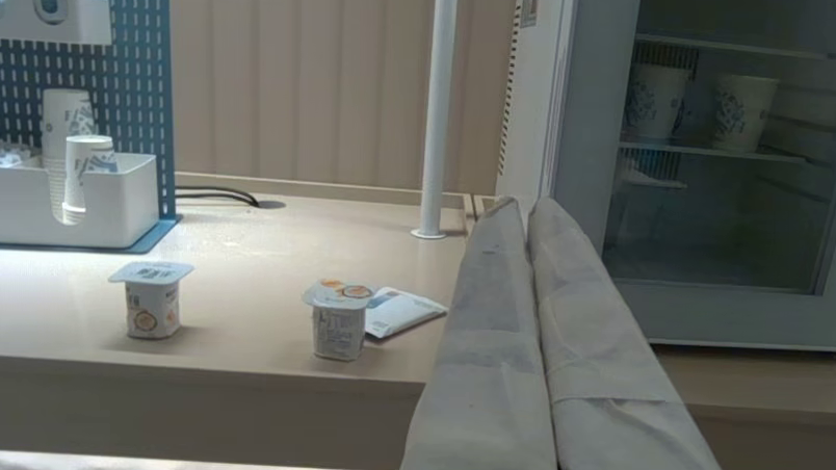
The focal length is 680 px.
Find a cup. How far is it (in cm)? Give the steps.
Position in the image: (745, 93)
Opposite edges: (738, 152), (747, 76)
Apparent size = √((747 − 738)² + (152 − 76)²) = 77 px
Physical size ≈ 9.0 cm
Depth = focal length × physical size ÷ apparent size = 680 × 9.0 ÷ 77 = 79.5 cm
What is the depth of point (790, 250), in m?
0.778
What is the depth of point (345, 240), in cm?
102.6
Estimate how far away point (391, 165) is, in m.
1.267
